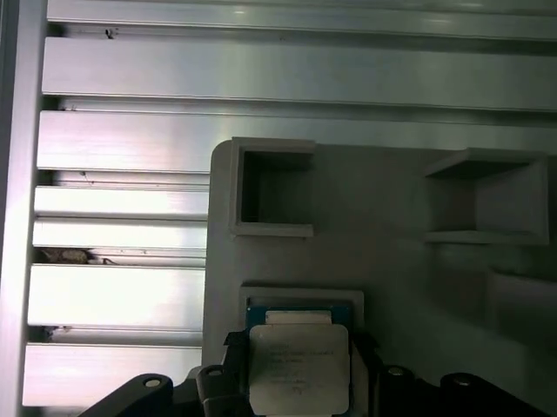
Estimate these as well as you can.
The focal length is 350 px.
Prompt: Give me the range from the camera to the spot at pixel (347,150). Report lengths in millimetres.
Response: Approximately 174 millimetres.

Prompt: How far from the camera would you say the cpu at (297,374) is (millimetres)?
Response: 143 millimetres or so.

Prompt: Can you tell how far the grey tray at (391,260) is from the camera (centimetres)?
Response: About 17.1 centimetres from the camera.

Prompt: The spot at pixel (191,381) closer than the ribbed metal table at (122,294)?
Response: yes

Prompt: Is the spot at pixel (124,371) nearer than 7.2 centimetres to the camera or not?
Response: no

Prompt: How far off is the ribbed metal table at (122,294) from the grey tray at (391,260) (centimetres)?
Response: Looks like 13.7 centimetres.

